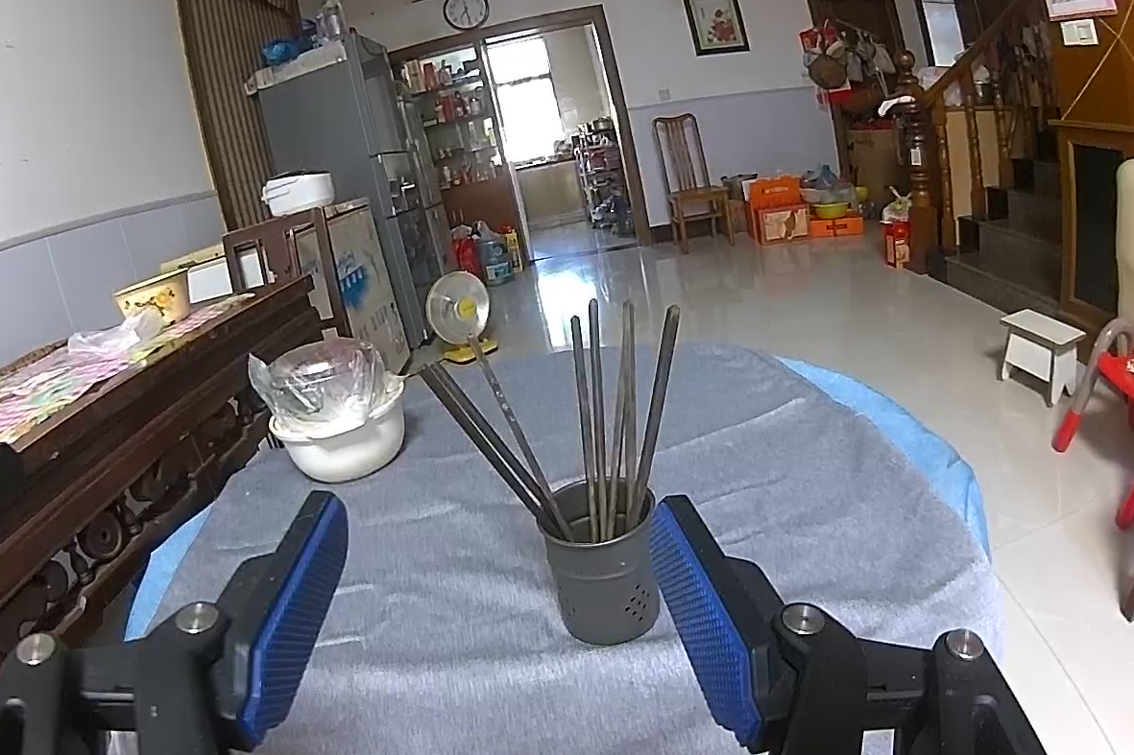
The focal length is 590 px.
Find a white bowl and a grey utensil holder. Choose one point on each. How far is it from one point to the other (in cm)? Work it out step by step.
White bowl: pixel (339, 458), depth: about 67.8 cm
Grey utensil holder: pixel (606, 588), depth: about 35.5 cm
Offset in the image plane: about 25.5 cm
Depth offset = 67.8 - 35.5 = 32.3 cm
Distance = sqrt(offset in the image plane^2 + depth offset^2) = sqrt(25.5^2 + 32.3^2) = 41.2 cm
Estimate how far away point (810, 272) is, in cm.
302.0
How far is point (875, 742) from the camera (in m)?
0.23
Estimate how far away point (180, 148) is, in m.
2.23
